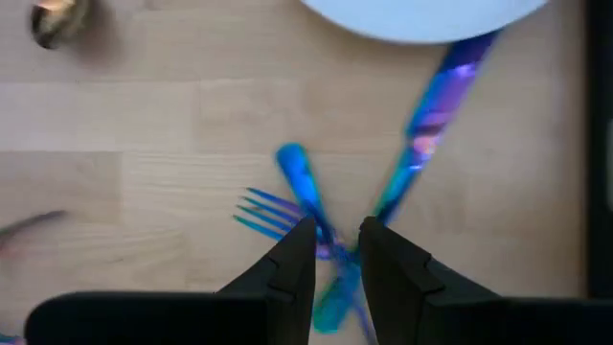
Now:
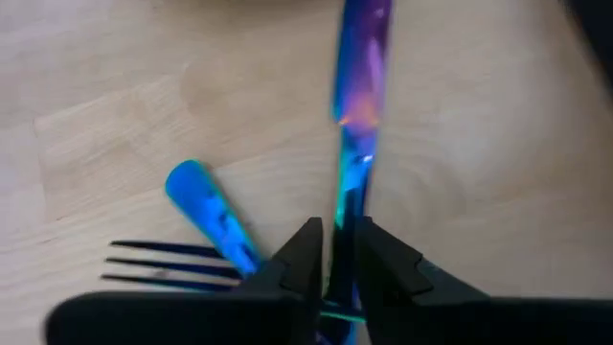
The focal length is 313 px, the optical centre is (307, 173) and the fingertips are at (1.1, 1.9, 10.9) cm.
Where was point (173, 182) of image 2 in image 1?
[284, 156]
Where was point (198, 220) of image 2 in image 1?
[293, 185]
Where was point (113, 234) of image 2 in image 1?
[236, 174]
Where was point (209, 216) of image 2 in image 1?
[300, 184]
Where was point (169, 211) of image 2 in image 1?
[274, 170]
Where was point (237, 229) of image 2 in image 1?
[315, 198]
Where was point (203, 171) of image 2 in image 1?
[303, 154]
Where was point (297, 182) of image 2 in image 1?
[359, 180]
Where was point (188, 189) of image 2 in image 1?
[294, 164]
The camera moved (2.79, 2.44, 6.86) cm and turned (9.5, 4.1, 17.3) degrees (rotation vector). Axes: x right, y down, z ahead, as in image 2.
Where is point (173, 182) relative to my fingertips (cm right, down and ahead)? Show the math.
In image 1: (284, 156)
Lens distortion: small
With the camera's turn undone = (284, 156) rotated by (-9.5, -4.1, -17.3) degrees = (265, 219)
Parallax in x = 265 - 173 = 92 px
Pixels from centre = 265 - 307 = -42 px
Depth = (focal length * move right - pixels from centre * move ahead) / parallax = (313 * 2.79 - (-42) * 6.86) / 92 = (873.27 - (-288.12)) / 92 = 1161.39 / 92 = 12.6 cm
Right of the camera = (x - centre x) * depth / focal length = (173 - 307) * 12.6 / 313 = -5.4 cm
Down from the camera = (y - centre y) * depth / focal length = (182 - 173) * 12.6 / 313 = 0.4 cm
From the fingertips = (right, down, depth) - fingertips = (-5.4, 0.4, 12.6) - (1.1, 1.9, 10.9) = (-6.5, -1.5, 1.7) cm
Between the fingers? no
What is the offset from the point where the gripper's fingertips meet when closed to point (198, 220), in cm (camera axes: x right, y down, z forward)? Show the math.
In image 1: (293, 185)
Lens distortion: small
With the camera's turn undone = (293, 185) rotated by (-9.5, -4.1, -17.3) degrees = (282, 244)
Parallax in x = 282 - 198 = 84 px
Pixels from centre = 282 - 307 = -25 px
Depth = (focal length * move right - pixels from centre * move ahead) / parallax = (313 * 2.79 - (-25) * 6.86) / 84 = (873.27 - (-171.5)) / 84 = 1044.77 / 84 = 12.4 cm
Right of the camera = (x - centre x) * depth / focal length = (198 - 307) * 12.4 / 313 = -4.3 cm
Down from the camera = (y - centre y) * depth / focal length = (220 - 173) * 12.4 / 313 = 1.9 cm
From the fingertips = (right, down, depth) - fingertips = (-4.3, 1.9, 12.4) - (1.1, 1.9, 10.9) = (-5.4, 0.0, 1.5) cm
Between the fingers? no
